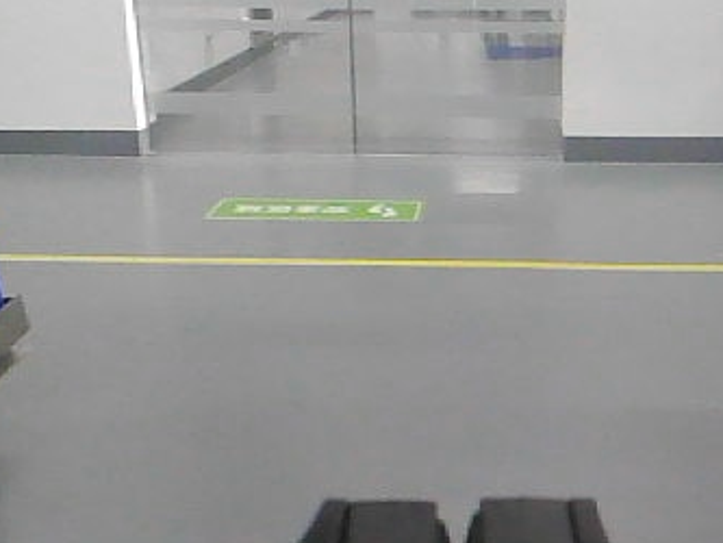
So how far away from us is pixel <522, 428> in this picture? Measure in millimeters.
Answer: 2135 millimeters
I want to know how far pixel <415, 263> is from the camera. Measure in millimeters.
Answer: 3135 millimeters
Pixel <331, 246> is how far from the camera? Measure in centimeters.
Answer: 332.5 centimeters
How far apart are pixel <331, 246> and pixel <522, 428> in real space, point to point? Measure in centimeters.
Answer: 131.8 centimeters
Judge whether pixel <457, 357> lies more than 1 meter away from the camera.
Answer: yes
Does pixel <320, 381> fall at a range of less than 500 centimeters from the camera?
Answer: yes
